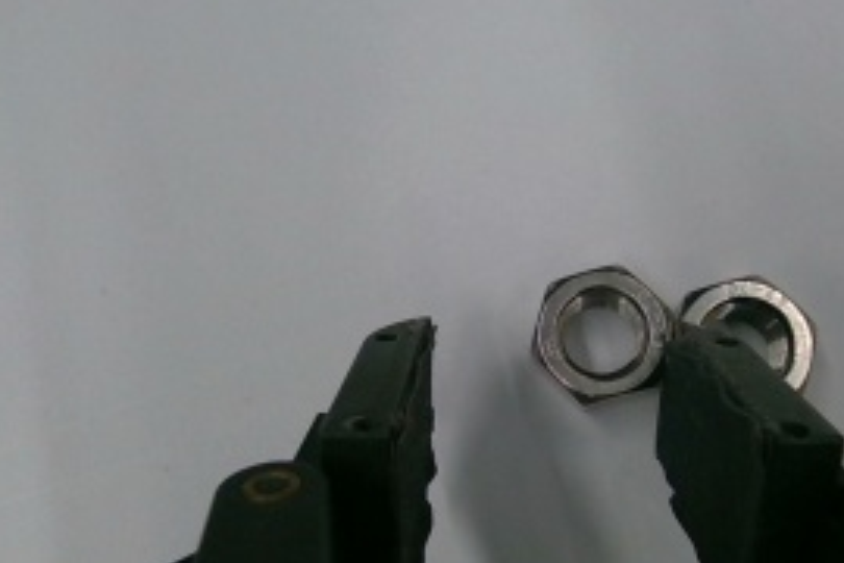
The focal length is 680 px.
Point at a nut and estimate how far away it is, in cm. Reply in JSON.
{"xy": [598, 289], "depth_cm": 11.5}
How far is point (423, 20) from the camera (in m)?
0.138
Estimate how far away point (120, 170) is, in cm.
14.0
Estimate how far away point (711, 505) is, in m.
0.077
